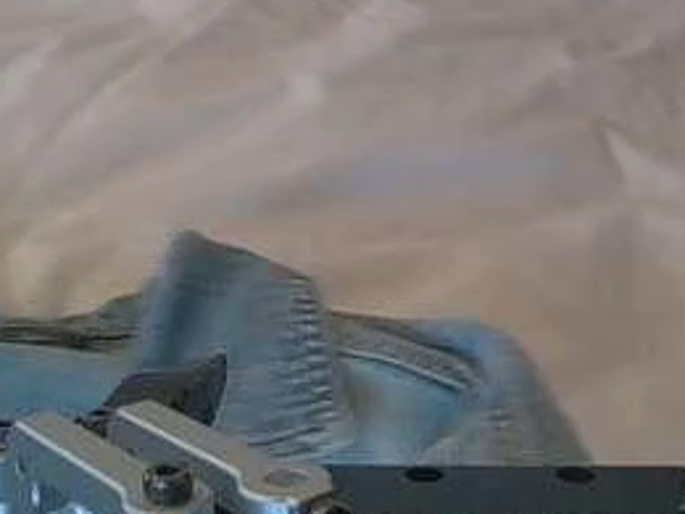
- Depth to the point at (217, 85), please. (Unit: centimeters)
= 65.2
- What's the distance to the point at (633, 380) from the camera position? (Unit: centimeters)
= 46.0
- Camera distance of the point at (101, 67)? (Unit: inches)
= 25.9
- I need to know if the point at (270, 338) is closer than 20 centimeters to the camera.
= No.
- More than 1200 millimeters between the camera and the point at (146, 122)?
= No.
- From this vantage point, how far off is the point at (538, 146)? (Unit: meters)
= 0.623
